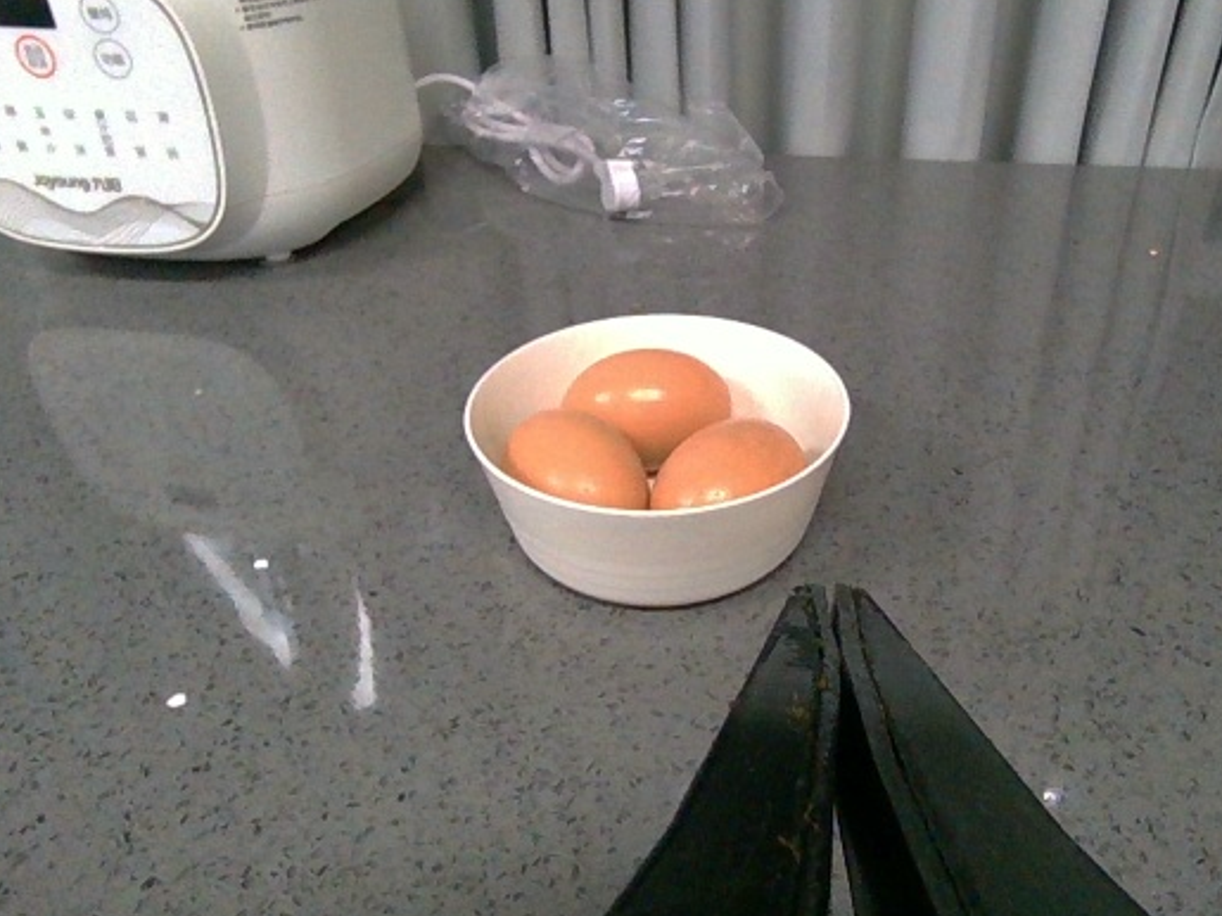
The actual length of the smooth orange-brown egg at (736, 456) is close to 4.4 cm.
